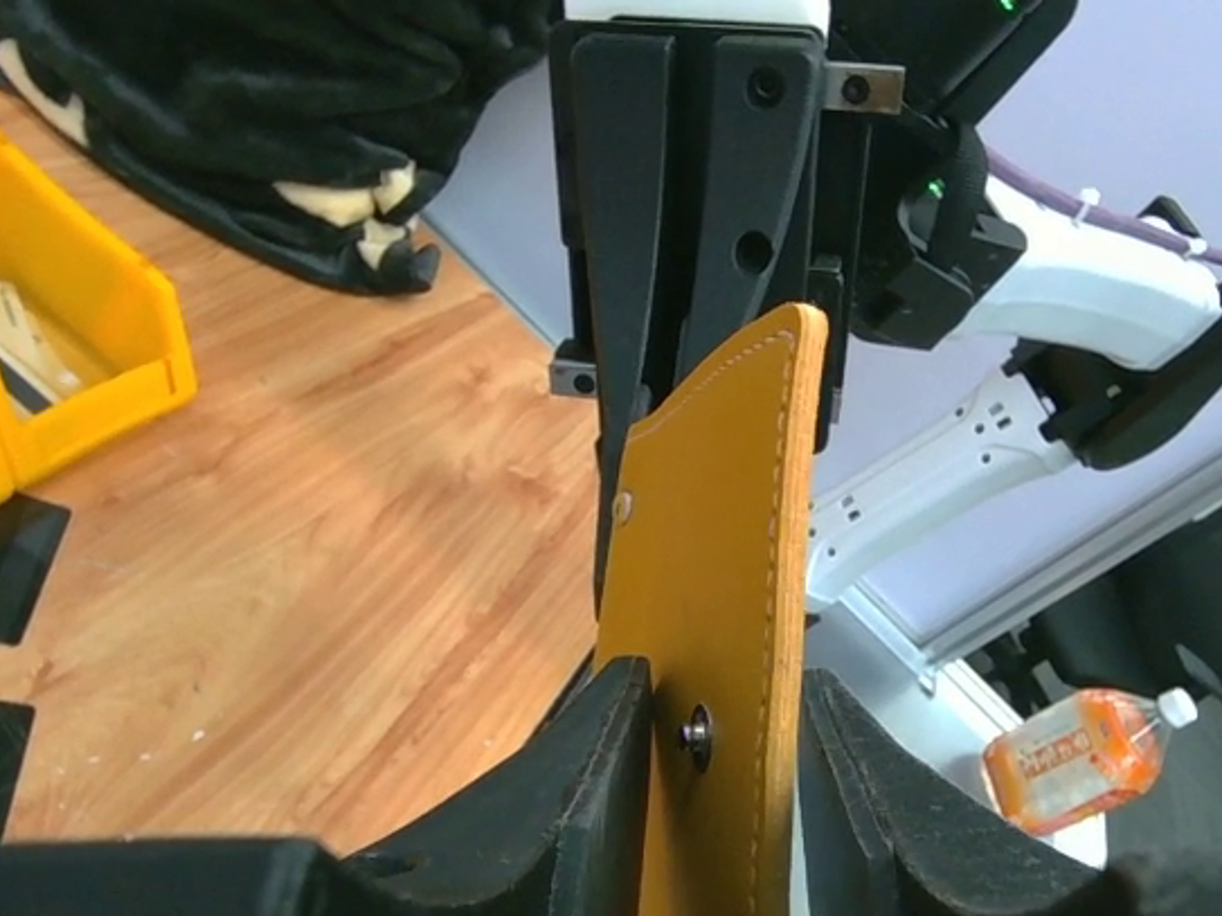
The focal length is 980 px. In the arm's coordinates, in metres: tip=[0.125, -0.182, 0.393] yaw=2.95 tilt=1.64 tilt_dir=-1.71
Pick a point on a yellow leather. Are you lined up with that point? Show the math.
Yellow leather: pixel (703, 597)
Where the gripper would land if lowered vertically: below the picture
Offset right in the picture: about -0.014 m
Offset up in the picture: about -0.002 m
Picture right, in the arm's axes = (cos(yaw), sin(yaw)) = (cos(2.95), sin(2.95)) = (-0.982, 0.190)
Picture up, in the arm's axes = (-sin(yaw), cos(yaw)) = (-0.190, -0.982)
Move = offset right * picture right + offset up * picture up = -0.014 * (-0.982, 0.190) + (-0.002) * (-0.190, -0.982) = (0.014, -0.001) m
Target = tip + move = (0.125, -0.182) + (0.014, -0.001) = (0.139, -0.183) m
Distance to move = sqrt(0.014^2 + (-0.001)^2) = 0.014 m
Lined up (within 0.02 m)? 0.014 < 0.02, so yes
